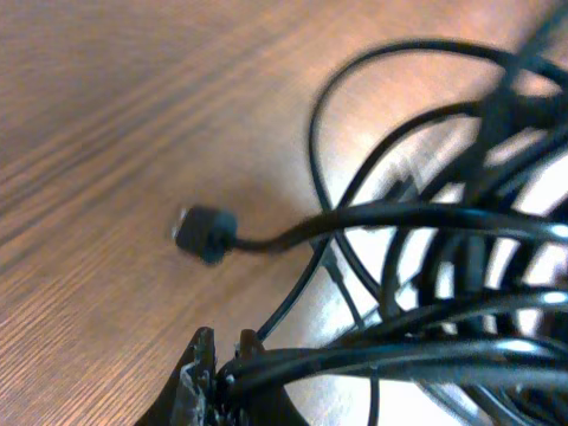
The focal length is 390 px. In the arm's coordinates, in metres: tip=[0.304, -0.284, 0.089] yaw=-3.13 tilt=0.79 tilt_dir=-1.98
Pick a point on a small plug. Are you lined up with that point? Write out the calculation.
Small plug: at (205, 232)
Going straight down, the gripper lands at: (150, 330)
Offset right in the picture: about 0.027 m
Offset up in the picture: about 0.051 m
Picture right, in the arm's axes = (cos(yaw), sin(yaw)) = (cos(-3.13), sin(-3.13)) = (-1.000, -0.012)
Picture up, in the arm's axes = (-sin(yaw), cos(yaw)) = (0.012, -1.000)
Move = offset right * picture right + offset up * picture up = 0.027 * (-1.000, -0.012) + 0.051 * (0.012, -1.000) = (-0.026, -0.051) m
Target = tip + move = (0.304, -0.284) + (-0.026, -0.051) = (0.278, -0.335) m
Length of the move = sqrt((-0.026)^2 + (-0.051)^2) = 0.057 m
Lined up (within 0.02 m)? 0.057 >= 0.02, so no
